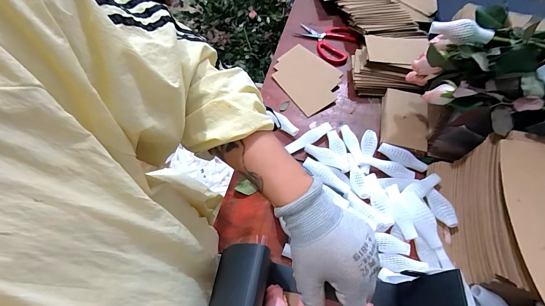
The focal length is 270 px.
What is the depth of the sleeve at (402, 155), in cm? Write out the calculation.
Edge pixels: (379, 146), (427, 168)
True size across the view ≈ 9.7 cm
Apparent size = √((427 − 379)² + (168 − 146)²) = 53 px
Distance from the camera = focal length × true size ÷ apparent size = 270 × 9.7 ÷ 53 = 49.4 cm
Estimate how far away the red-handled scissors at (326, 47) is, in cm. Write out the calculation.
Edge pixels: (297, 34), (356, 34)
True size across the view ≈ 14.7 cm
Apparent size = 356 − 297 = 59 px
Distance from the camera = focal length × true size ÷ apparent size = 270 × 14.7 ÷ 59 = 67.3 cm
